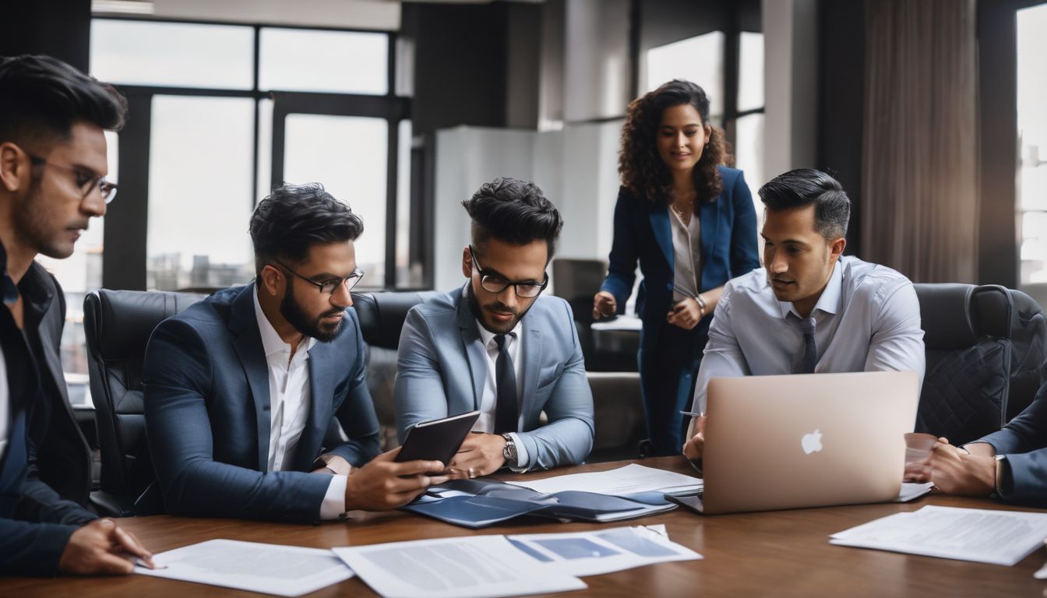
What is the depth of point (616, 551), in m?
1.25
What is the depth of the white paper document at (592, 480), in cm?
168.8
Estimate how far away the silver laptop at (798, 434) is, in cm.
148.1
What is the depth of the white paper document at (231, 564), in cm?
115.4
